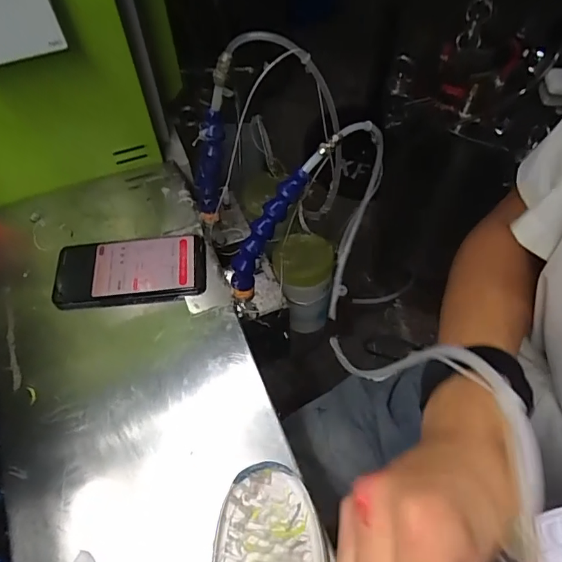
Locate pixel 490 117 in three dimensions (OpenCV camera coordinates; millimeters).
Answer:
(390, -303, 856)

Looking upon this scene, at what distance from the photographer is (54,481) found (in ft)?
1.31

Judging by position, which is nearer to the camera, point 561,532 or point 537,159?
point 561,532

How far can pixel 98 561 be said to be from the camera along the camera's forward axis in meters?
0.37

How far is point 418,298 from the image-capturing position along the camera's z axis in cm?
120.2

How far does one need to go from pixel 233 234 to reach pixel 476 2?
70.3cm

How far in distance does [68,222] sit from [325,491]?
17.21 inches

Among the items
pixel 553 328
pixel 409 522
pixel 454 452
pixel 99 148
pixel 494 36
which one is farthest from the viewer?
pixel 494 36

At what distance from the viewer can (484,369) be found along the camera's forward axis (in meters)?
0.23

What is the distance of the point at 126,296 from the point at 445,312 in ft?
1.04

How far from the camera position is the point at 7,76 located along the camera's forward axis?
0.45 metres

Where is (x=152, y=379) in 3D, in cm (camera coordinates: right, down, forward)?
(-12.4, 9.6, 44.6)

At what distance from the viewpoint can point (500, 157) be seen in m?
0.79

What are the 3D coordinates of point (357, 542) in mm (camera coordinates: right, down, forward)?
(32, 107, 189)

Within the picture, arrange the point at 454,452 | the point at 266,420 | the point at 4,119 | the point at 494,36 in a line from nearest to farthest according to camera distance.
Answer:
the point at 454,452 → the point at 266,420 → the point at 4,119 → the point at 494,36

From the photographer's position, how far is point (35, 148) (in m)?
0.52

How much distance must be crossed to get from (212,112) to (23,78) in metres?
0.19

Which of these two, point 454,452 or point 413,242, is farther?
point 413,242

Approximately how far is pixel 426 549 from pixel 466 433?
0.07 m

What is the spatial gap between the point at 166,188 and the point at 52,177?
13.5 cm

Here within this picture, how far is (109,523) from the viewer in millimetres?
383

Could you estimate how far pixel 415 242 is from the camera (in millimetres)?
1049

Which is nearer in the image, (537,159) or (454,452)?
(454,452)
